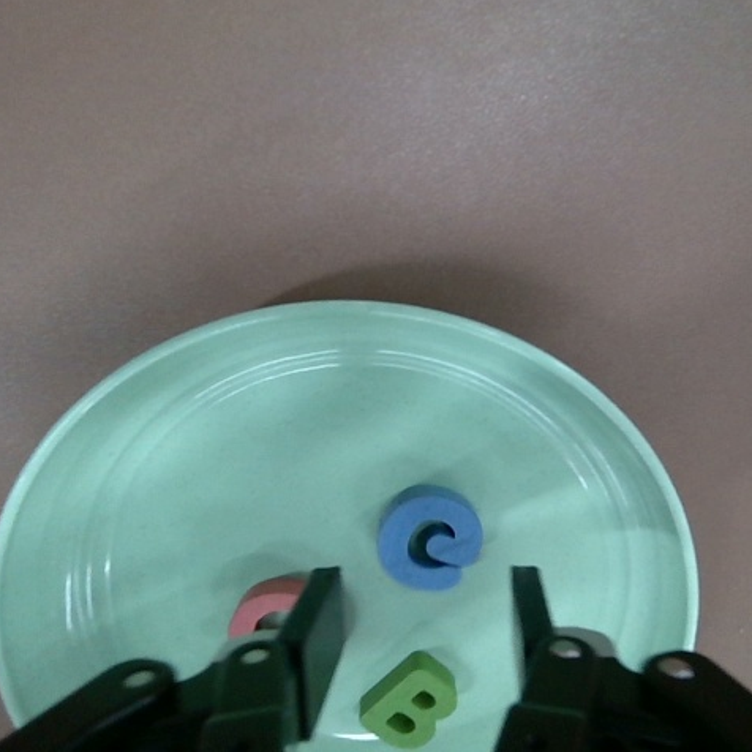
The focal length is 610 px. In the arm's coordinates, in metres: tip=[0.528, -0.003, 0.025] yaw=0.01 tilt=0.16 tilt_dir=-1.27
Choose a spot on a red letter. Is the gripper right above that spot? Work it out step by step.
Red letter: pixel (266, 604)
Spot straight below the gripper: (424, 557)
Error right in the image ≈ -0.049 m
Error up in the image ≈ -0.016 m
Image right, in the arm's axes = (cos(yaw), sin(yaw)) = (cos(0.01), sin(0.01)) = (1.000, 0.010)
Image up, in the arm's axes = (-sin(yaw), cos(yaw)) = (-0.010, 1.000)
Move = error right * image right + error up * image up = -0.049 * (1.000, 0.010) + (-0.016) * (-0.010, 1.000) = (-0.049, -0.016) m
Goal = tip + move = (0.528, -0.003) + (-0.049, -0.016) = (0.479, -0.019) m
Length of the move = sqrt((-0.049)^2 + (-0.016)^2) = 0.052 m
Lined up (within 0.02 m)? 0.052 >= 0.02, so no
